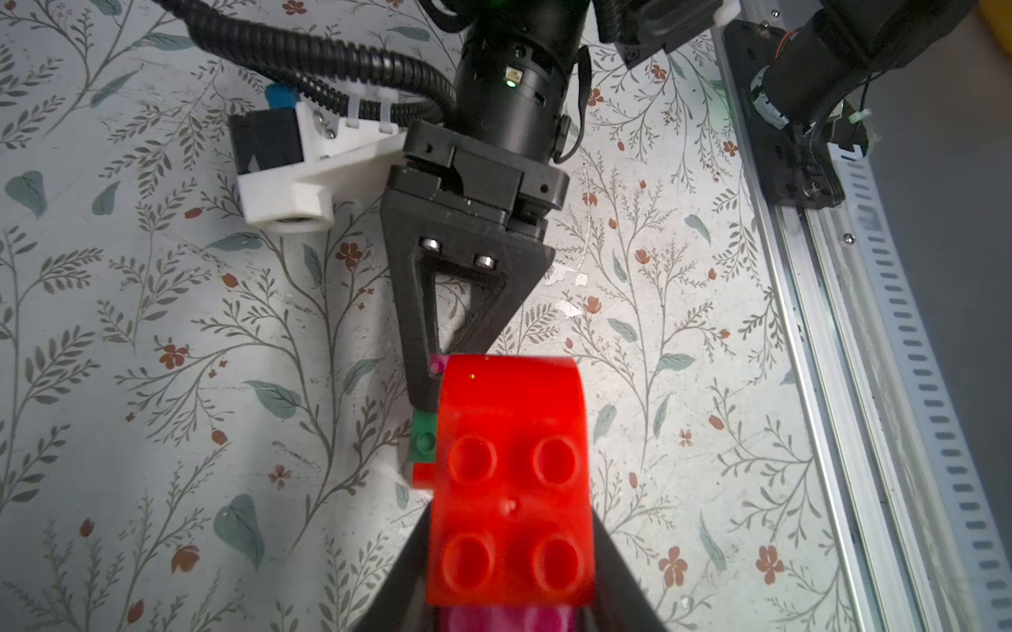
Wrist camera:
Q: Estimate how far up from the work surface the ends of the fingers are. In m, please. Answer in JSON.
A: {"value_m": 0.114}
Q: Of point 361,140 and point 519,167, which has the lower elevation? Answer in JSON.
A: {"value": "point 361,140"}
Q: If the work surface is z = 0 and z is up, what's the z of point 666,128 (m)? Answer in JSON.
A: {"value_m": 0.000}
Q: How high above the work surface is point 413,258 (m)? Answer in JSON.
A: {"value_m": 0.085}
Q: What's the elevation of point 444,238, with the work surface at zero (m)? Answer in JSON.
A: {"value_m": 0.093}
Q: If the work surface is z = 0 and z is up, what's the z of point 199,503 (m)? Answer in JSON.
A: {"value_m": 0.000}
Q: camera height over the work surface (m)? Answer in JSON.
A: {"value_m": 0.218}
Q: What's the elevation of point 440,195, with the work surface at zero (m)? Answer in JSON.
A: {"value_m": 0.100}
